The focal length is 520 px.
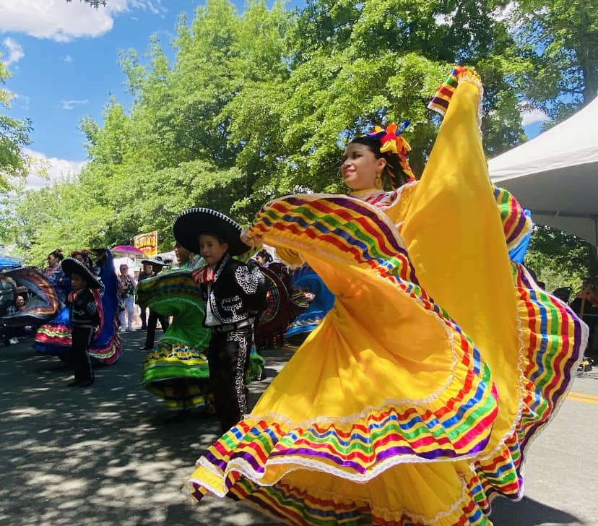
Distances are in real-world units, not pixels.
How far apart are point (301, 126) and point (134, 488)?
38.9 feet

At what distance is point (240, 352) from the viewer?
3533mm

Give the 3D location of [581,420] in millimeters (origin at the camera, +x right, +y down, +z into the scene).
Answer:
(2606, 1454, 4785)

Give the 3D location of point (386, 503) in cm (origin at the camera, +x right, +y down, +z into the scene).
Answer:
(36, 98, 211)

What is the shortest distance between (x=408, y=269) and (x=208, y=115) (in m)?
20.0

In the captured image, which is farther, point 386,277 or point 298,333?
point 298,333

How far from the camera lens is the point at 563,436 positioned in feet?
14.1

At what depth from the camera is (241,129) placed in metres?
16.8

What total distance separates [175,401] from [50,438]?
1057mm

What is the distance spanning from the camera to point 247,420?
208cm

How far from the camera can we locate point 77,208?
1224 inches

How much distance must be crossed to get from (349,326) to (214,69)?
20.2m

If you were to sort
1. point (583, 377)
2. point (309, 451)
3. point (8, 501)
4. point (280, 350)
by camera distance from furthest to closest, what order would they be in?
point (280, 350)
point (583, 377)
point (8, 501)
point (309, 451)

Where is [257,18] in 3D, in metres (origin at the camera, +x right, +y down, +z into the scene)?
(-1.68, -9.92, 21.06)

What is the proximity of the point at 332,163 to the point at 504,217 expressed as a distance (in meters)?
11.9

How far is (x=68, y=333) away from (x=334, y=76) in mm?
9822

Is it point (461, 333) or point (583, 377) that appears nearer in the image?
point (461, 333)

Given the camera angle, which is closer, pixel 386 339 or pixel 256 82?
pixel 386 339

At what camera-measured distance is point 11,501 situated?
3109 mm

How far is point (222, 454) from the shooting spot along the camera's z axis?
6.47 feet

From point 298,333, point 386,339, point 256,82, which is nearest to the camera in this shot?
point 386,339

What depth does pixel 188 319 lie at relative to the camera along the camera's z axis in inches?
195

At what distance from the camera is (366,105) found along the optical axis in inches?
485
